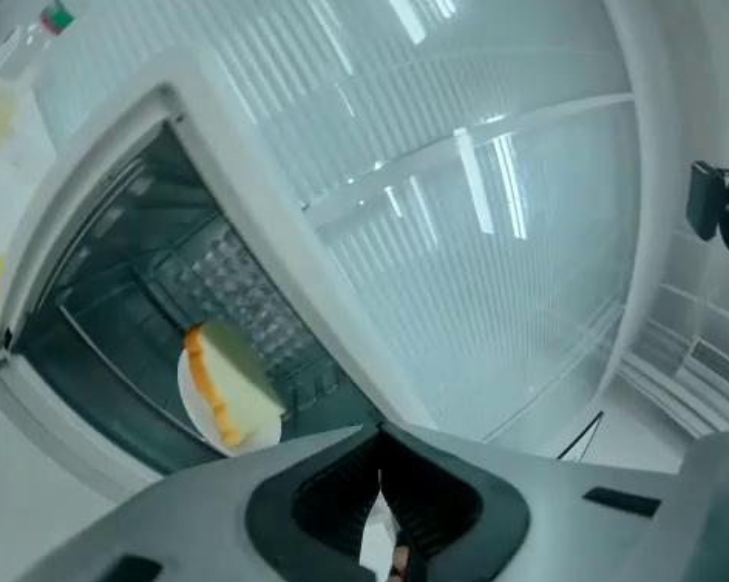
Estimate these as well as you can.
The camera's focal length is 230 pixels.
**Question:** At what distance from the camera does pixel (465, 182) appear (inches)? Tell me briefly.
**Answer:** From where the picture was taken, pixel (465, 182) is about 16.3 inches away.

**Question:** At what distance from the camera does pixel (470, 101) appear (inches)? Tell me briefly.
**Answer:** From the lens, pixel (470, 101) is about 13.8 inches away.

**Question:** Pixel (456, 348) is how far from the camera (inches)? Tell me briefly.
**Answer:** The z-distance from the camera to pixel (456, 348) is 22.4 inches.

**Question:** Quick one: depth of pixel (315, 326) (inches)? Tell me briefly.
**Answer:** Along the camera's viewing axis, pixel (315, 326) is 5.0 inches out.

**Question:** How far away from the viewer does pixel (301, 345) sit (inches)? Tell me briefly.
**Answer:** Pixel (301, 345) lies at roughly 15.5 inches from the camera.

